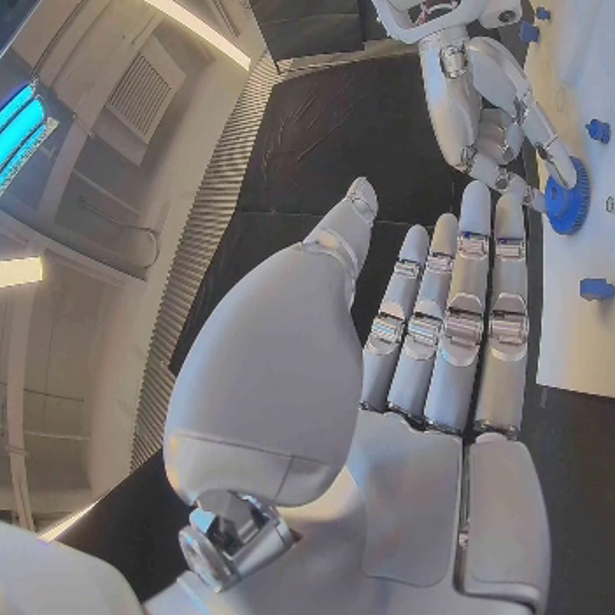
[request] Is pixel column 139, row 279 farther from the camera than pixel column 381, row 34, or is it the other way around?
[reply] Farther: pixel column 139, row 279
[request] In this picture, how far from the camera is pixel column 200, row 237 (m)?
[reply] I'd say 1.42 m.
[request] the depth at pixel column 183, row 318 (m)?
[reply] Approximately 1.39 m.
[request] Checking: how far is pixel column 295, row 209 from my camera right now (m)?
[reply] Pixel column 295, row 209 sits about 0.96 m away.
